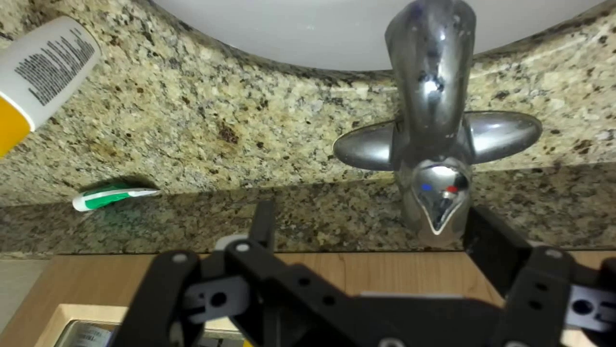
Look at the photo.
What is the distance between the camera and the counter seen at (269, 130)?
31.3 cm
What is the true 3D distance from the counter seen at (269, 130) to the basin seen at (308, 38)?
8.7 cm
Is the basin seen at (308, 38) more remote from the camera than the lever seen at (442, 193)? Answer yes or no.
yes
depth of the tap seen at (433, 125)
18.7 cm
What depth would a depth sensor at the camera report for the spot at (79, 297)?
35.1 cm
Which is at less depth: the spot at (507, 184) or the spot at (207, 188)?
the spot at (507, 184)
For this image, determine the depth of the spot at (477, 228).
15.1 cm
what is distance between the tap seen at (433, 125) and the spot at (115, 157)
33.4 cm
